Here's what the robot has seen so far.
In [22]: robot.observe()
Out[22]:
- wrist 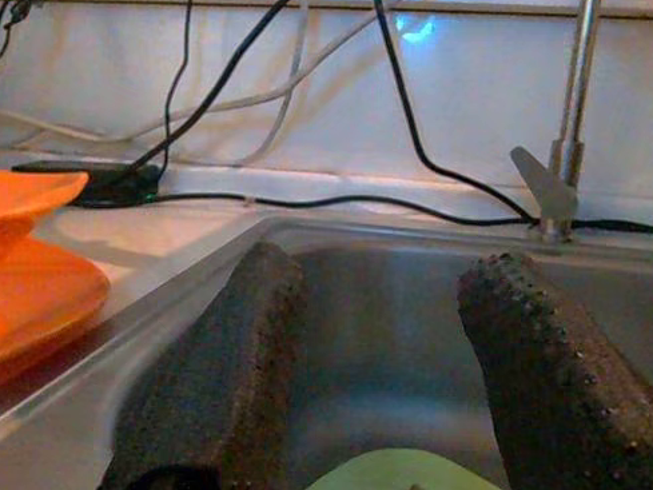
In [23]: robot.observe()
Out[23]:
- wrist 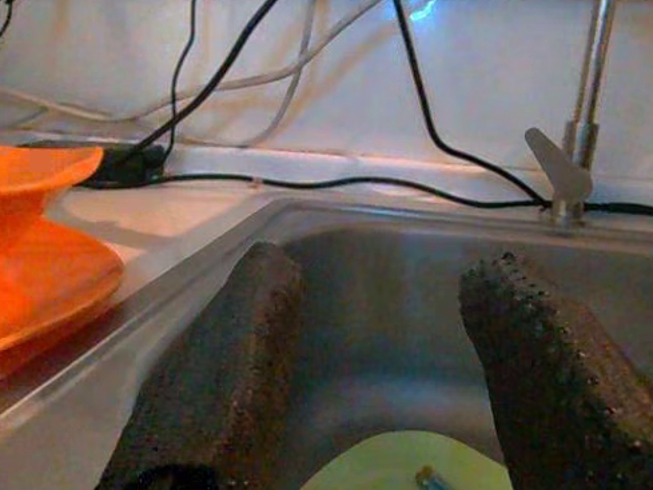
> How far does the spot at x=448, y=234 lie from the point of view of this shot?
45.2cm
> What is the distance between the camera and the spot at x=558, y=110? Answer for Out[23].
48.7cm
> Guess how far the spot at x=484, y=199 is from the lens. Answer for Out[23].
51.4cm
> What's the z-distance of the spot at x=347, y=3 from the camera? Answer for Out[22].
49.7cm
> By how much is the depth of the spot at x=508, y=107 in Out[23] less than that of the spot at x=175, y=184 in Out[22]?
8.5cm
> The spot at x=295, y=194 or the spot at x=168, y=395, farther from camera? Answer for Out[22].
the spot at x=295, y=194
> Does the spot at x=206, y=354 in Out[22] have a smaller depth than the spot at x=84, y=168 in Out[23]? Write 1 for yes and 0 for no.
1
